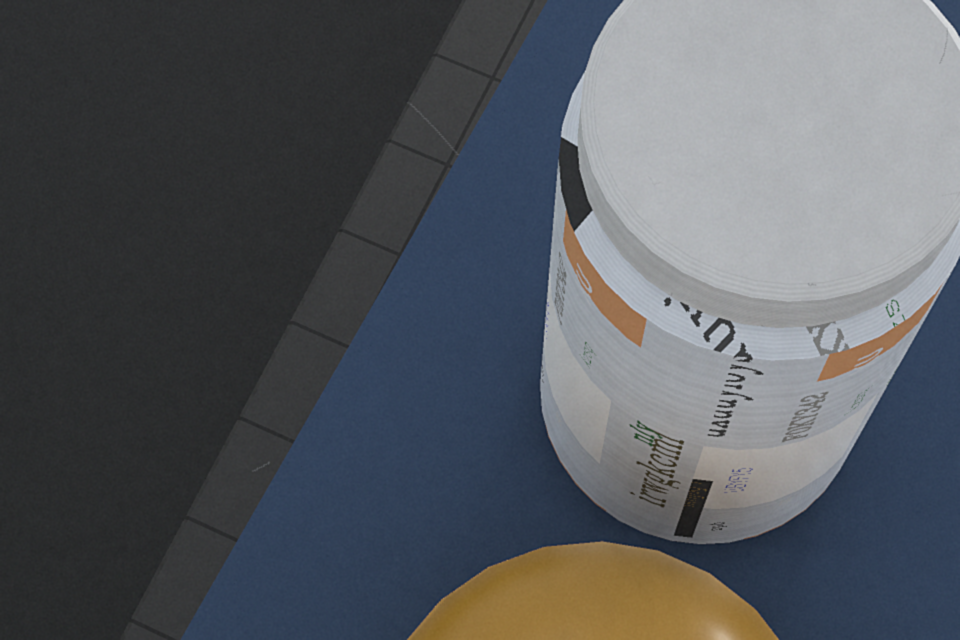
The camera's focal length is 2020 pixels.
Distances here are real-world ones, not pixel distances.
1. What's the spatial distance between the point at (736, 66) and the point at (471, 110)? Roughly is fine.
It's about 0.53 m.
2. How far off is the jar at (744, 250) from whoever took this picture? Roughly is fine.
About 0.30 m from the camera.
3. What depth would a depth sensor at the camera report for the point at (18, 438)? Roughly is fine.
I'd estimate 1.44 m.
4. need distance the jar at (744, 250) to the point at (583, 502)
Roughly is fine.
It comes to 0.14 m.
